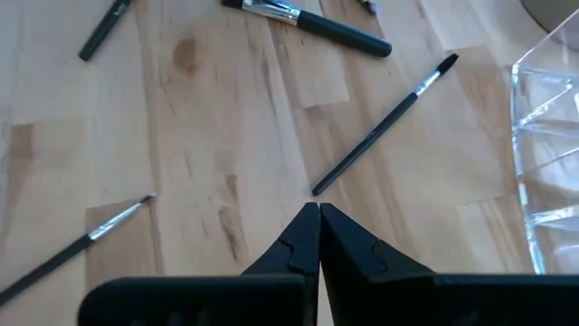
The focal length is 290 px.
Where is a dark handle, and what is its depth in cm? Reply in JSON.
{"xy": [318, 25], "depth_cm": 22.2}
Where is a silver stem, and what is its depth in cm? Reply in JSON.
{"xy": [115, 221], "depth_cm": 16.6}
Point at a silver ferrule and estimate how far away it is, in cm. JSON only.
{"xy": [282, 14], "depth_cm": 22.6}
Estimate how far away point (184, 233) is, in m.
0.167
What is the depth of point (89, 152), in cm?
18.0
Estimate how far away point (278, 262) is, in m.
0.062
